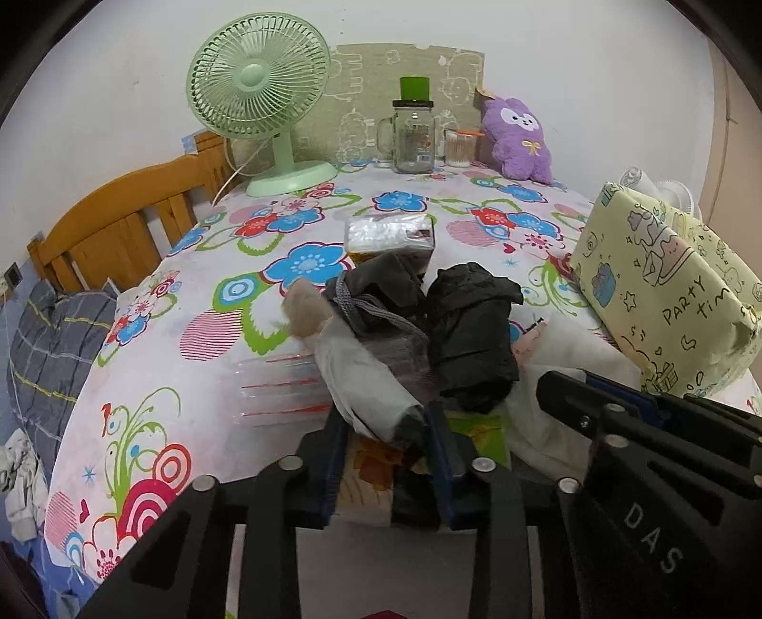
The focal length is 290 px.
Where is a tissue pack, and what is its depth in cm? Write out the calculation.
Location: (390, 233)
Opposite edges: (345, 241), (435, 243)
Span in pixels = √((435 - 345)² + (243 - 241)²) = 90 px
True span ≈ 5.0 cm
Distance from the camera = focal length × true span / span in pixels = 290 × 5.0 / 90 = 16.1 cm
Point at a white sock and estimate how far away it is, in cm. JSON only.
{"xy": [362, 376], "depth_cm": 10.5}
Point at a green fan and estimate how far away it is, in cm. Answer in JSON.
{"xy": [259, 95], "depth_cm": 27.6}
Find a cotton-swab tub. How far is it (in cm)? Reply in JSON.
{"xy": [459, 147], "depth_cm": 48.8}
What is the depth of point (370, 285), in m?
0.15
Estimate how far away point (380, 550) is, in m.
0.10
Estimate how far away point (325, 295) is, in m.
0.17
